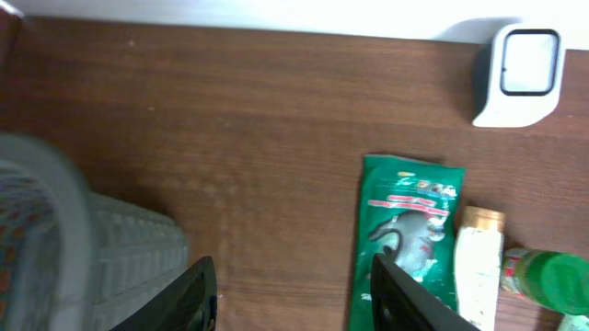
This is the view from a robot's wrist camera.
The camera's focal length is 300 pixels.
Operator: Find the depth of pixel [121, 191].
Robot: ~18.0 inches
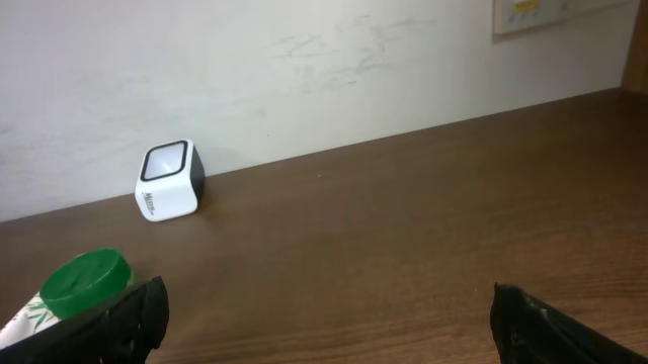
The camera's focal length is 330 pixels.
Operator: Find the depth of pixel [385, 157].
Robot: ~22.1 inches
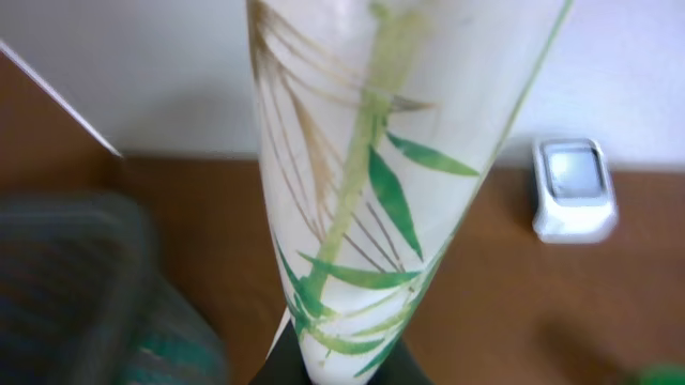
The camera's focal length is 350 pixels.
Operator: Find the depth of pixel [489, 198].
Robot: ~21.8 inches
